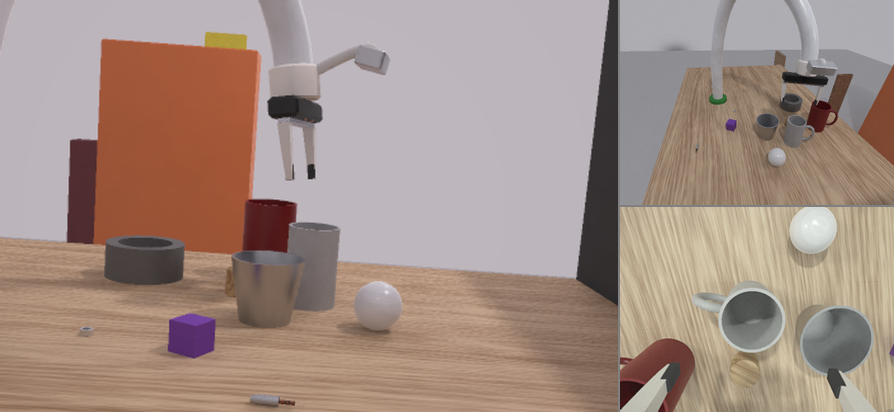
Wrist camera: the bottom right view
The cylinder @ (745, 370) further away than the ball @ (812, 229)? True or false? true
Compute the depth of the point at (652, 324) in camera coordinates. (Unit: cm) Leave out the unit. 30.5
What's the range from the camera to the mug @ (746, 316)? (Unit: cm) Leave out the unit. 30.5
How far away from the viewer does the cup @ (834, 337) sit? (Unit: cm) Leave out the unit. 30.9
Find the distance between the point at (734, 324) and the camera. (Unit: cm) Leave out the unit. 27.2
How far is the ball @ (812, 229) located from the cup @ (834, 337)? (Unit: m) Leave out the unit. 0.158
